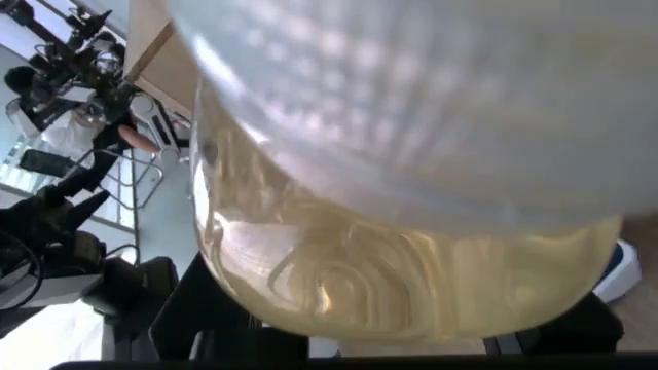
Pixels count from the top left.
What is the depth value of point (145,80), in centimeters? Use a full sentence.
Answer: Point (145,80) appears at a camera distance of 63 centimeters.
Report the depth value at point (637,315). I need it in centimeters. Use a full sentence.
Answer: The camera is separated from point (637,315) by 24 centimeters.
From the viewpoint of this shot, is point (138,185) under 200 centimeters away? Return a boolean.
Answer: False
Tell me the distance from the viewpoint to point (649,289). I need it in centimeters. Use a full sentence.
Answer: From the lens, point (649,289) is about 24 centimeters away.
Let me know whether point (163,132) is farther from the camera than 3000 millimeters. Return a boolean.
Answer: False
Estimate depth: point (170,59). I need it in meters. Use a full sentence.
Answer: Seen from the camera, point (170,59) lies at a depth of 0.63 meters.
